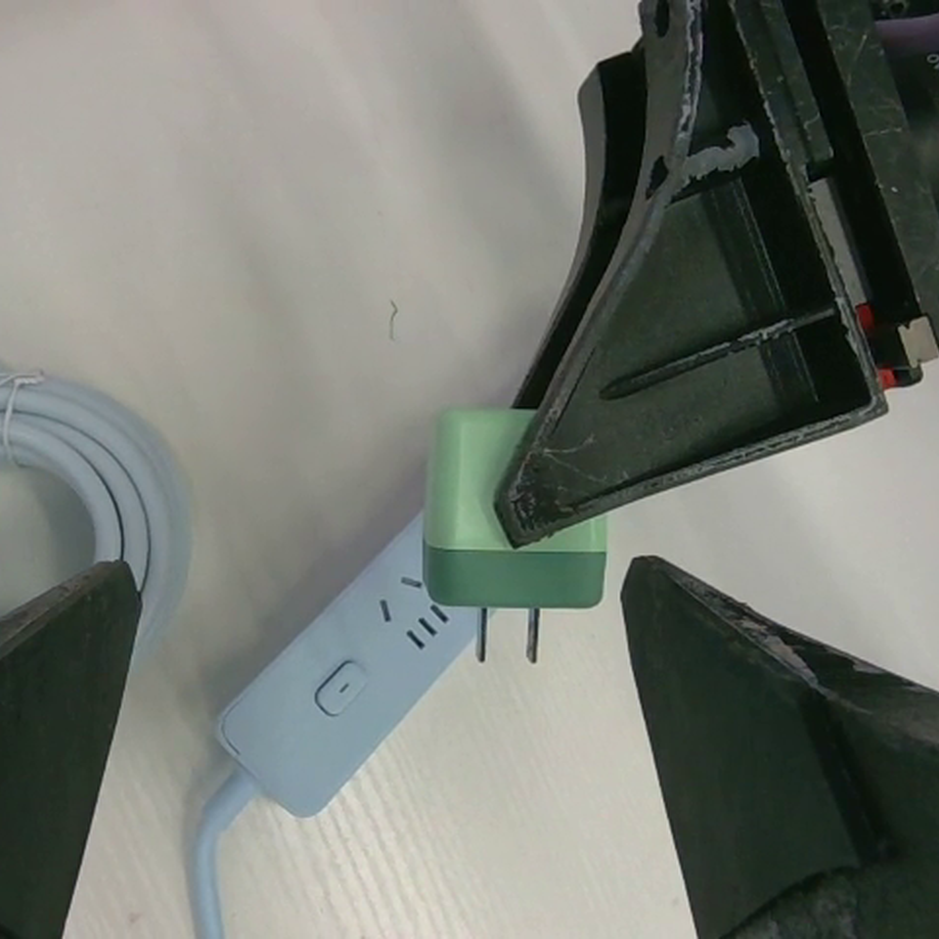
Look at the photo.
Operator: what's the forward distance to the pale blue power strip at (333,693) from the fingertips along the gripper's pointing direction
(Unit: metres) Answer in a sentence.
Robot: Along where the gripper points, the separation between its tips and the pale blue power strip at (333,693) is 0.037 metres.
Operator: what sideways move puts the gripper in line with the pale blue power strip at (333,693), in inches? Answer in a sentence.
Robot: Taken left-right from the claw, the pale blue power strip at (333,693) is located 0.6 inches left.
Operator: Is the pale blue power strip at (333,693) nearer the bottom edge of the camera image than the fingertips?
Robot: Yes.
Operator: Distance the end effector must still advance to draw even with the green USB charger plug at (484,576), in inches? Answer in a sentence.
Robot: For the fingertips to be even with the green USB charger plug at (484,576), the arm must advance 0.9 inches.
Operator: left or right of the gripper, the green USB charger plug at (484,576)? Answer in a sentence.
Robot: Relative to the end effector, the green USB charger plug at (484,576) falls on the right.
